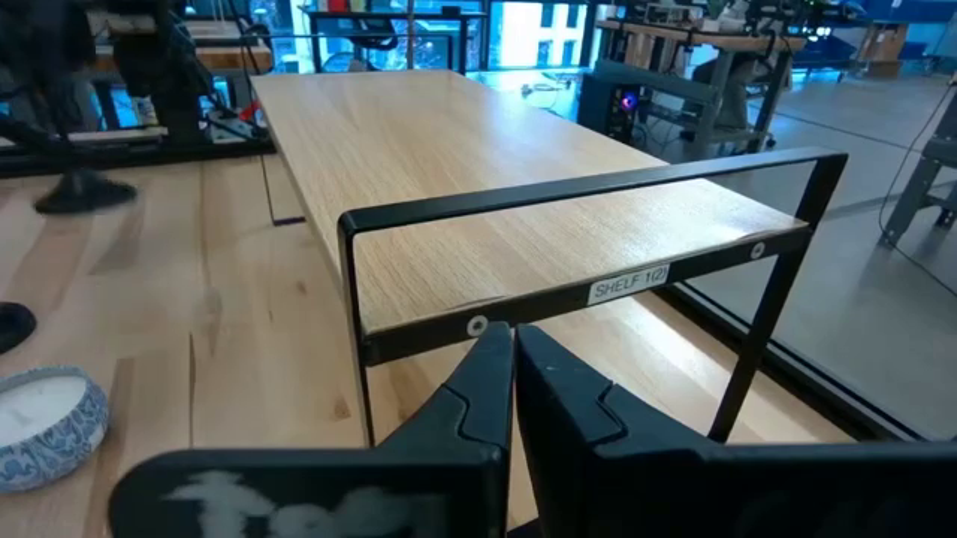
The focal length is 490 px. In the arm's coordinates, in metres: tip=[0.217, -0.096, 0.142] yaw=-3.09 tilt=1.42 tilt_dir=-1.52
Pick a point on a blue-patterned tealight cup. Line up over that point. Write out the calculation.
Blue-patterned tealight cup: pixel (54, 411)
Where the gripper would land: below the picture
Gap right in the picture ≈ -0.227 m
Gap up in the picture ≈ 0.093 m
Picture right, in the arm's axes = (cos(yaw), sin(yaw)) = (cos(-3.09), sin(-3.09)) = (-0.999, -0.052)
Picture up, in the arm's axes = (-sin(yaw), cos(yaw)) = (0.052, -0.999)
Move = gap right · picture right + gap up · picture up = -0.227 · (-0.999, -0.052) + 0.093 · (0.052, -0.999) = (0.232, -0.081) m
Target = tip + move = (0.217, -0.096) + (0.232, -0.081) = (0.449, -0.177) m
Length of the move = √(0.232² + (-0.081)²) = 0.246 m
Lined up already (within 0.02 m)? 0.246 ≥ 0.02, so no
